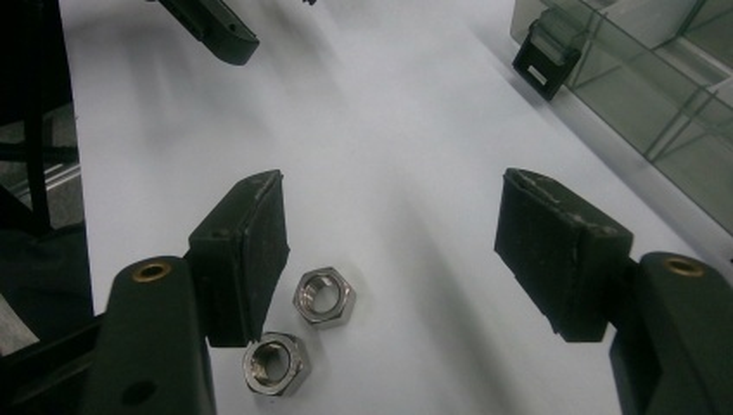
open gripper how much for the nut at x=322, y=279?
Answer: 0.020 m
